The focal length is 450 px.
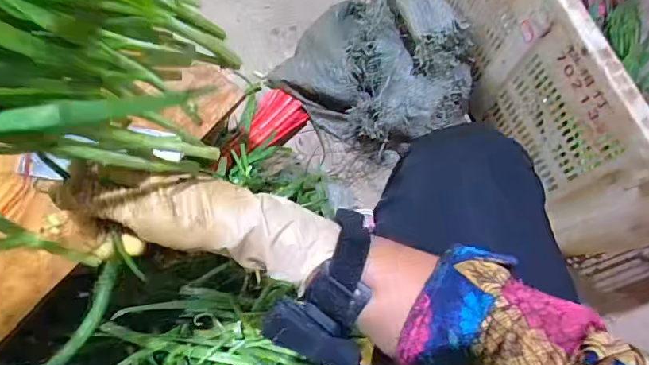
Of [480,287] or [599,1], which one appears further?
[599,1]

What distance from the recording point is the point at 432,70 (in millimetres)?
776

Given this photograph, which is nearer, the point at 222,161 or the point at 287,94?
the point at 222,161

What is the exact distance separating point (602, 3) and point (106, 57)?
2.922 ft

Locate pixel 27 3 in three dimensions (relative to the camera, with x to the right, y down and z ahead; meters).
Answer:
(-0.124, -0.074, 0.179)

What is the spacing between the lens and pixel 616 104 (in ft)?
1.735

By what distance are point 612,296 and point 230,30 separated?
1.025 m

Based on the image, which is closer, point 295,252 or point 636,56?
point 295,252

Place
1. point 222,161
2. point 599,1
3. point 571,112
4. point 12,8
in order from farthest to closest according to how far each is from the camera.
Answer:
point 599,1 > point 222,161 > point 571,112 > point 12,8

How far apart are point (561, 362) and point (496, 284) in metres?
0.048

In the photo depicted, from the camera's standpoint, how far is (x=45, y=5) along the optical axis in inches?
7.30

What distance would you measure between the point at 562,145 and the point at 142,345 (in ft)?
2.113

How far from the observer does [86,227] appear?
29.1cm

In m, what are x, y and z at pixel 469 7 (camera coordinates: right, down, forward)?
(0.248, -0.301, 0.776)

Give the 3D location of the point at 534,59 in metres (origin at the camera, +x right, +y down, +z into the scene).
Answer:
(0.305, -0.181, 0.668)

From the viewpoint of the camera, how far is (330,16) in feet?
2.999

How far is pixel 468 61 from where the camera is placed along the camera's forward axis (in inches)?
32.81

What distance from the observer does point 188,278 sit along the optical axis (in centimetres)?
60.0

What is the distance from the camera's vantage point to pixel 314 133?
87.8cm

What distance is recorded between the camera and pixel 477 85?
2.768 ft

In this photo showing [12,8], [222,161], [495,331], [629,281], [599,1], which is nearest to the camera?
[12,8]

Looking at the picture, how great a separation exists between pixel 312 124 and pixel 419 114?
0.212m

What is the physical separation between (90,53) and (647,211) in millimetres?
632
